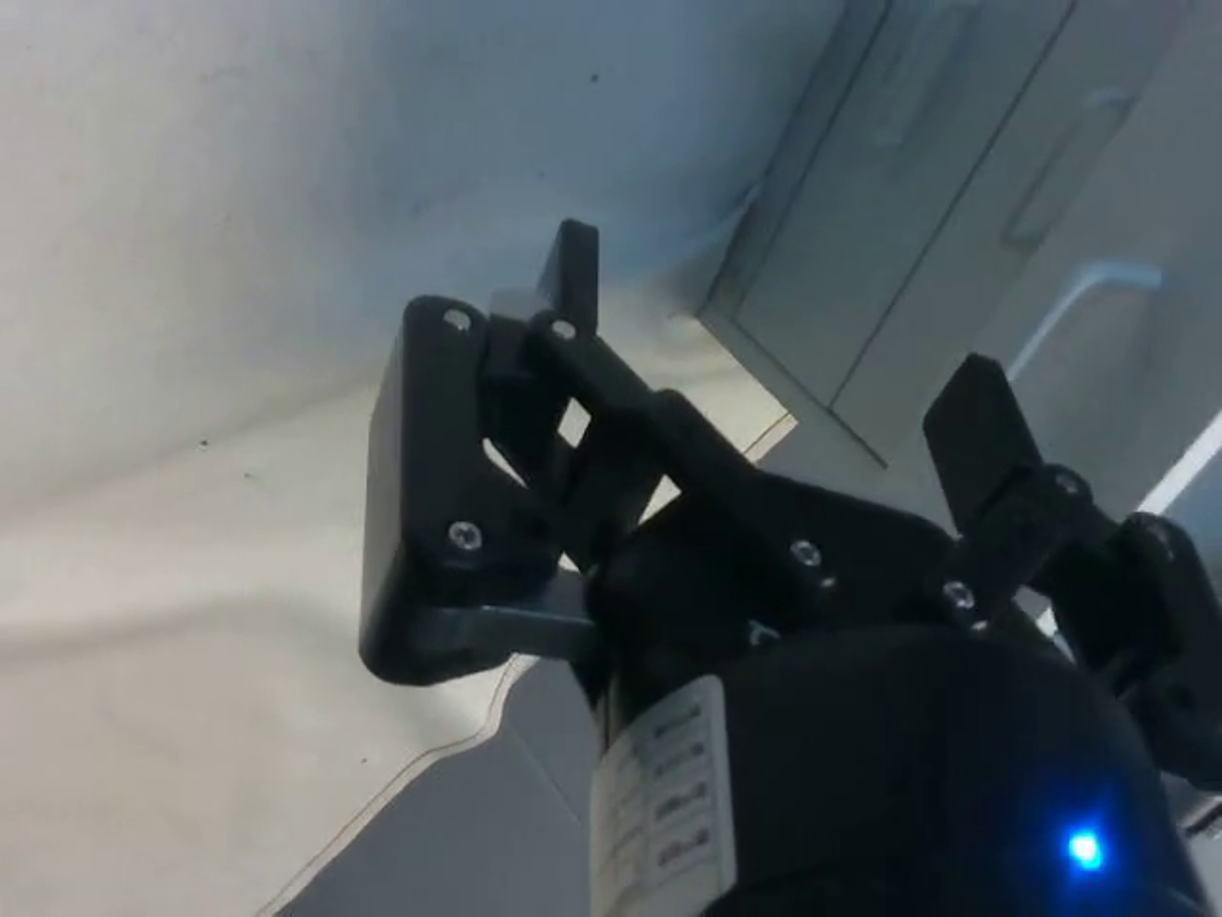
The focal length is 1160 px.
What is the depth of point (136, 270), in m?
0.397
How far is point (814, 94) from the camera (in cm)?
54.4
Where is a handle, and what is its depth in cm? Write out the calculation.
Pixel: (919, 75)
Endpoints: (899, 57), (943, 81)
Size in pixels = √((943 − 899)² + (81 − 57)²) = 50 px
Actual size ≈ 2.2 cm
Depth = focal length × actual size ÷ size in pixels = 1160 × 2.2 ÷ 50 = 51.0 cm
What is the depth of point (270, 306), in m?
0.443
